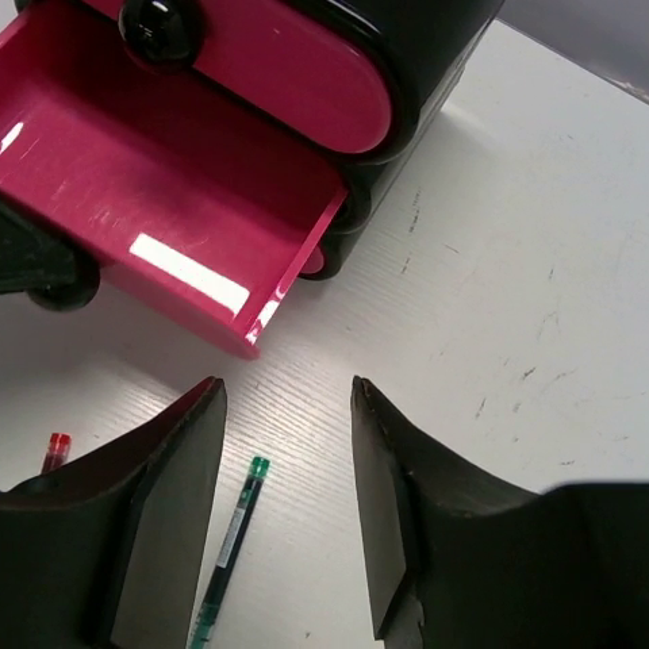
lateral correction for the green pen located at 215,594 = left
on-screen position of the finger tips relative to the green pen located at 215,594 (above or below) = above
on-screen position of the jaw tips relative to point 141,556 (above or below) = above
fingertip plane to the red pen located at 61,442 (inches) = 1.9
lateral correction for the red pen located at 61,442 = left
